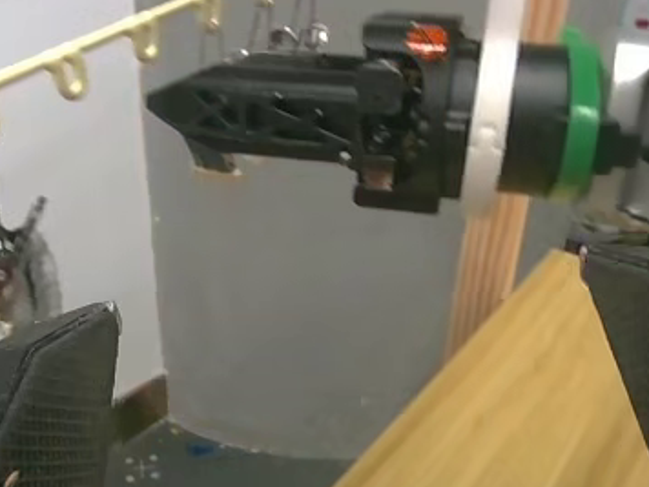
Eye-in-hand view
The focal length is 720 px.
(1) How much is the distance from the spot at pixel (310,119) to the spot at pixel (385,72) (inches)?
Solution: 1.0 inches
(2) In this picture, how far from the camera is the spot at pixel (598,163) (inches)?
Solution: 8.9 inches
(3) Judging from the image, how far is the spot at pixel (485,431) from the spot at pixel (15,338) (inches)?
Solution: 15.7 inches
(4) between the spot at pixel (524,369) and the spot at pixel (613,55) which is further from camera
Solution: the spot at pixel (524,369)
